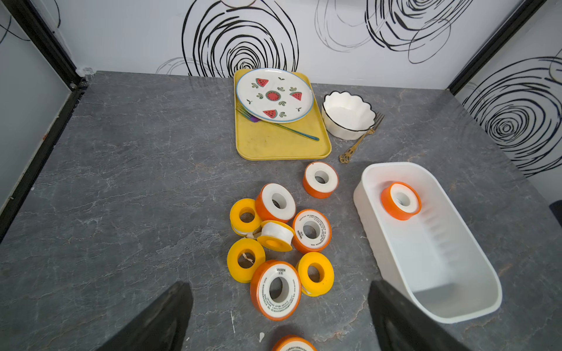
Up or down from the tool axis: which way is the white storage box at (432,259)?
Down
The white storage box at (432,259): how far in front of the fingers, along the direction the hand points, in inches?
7.9 in
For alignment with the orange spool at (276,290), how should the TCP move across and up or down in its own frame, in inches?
Left: 0.2 in; down: 7.8 in
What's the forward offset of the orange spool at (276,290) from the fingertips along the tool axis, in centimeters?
13.6 cm
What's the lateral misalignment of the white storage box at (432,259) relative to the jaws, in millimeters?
Right: 288 mm
